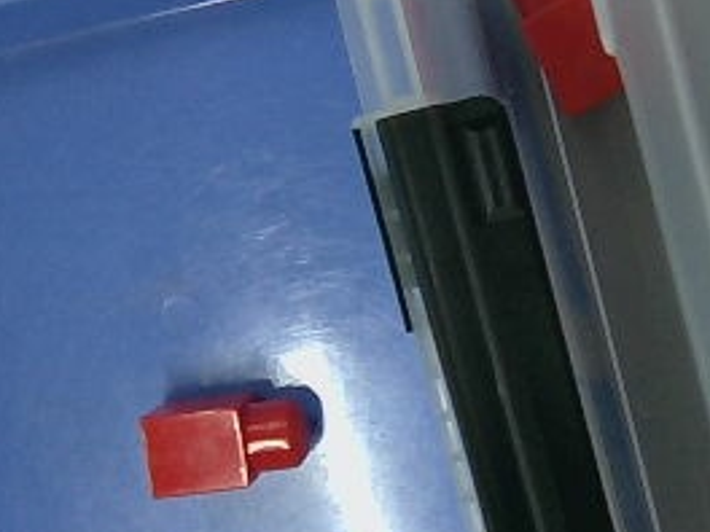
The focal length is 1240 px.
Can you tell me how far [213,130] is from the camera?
0.487m

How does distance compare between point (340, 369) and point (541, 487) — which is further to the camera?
point (340, 369)

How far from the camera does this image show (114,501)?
1.665 feet

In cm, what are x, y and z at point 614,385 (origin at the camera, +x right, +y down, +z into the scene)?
(9.9, 4.6, 46.9)

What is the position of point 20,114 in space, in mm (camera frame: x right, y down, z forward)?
(-124, -57, 499)

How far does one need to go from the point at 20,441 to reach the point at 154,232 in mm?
99

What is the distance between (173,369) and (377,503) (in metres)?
0.095

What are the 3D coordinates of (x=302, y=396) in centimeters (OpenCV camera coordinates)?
(-2.0, 5.1, 49.2)

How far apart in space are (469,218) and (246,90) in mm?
201

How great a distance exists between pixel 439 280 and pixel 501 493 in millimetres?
55

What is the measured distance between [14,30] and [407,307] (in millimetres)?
236

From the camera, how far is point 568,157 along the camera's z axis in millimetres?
463

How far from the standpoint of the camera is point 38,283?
19.83 inches

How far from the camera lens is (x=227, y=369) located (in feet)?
1.625

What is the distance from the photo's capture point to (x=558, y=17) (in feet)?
1.401

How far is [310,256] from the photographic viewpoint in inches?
19.13

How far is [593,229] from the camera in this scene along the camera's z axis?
46.4 cm

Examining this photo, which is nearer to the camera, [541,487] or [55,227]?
[541,487]

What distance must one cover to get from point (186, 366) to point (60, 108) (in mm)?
108

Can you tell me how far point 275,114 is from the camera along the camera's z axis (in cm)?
48.3
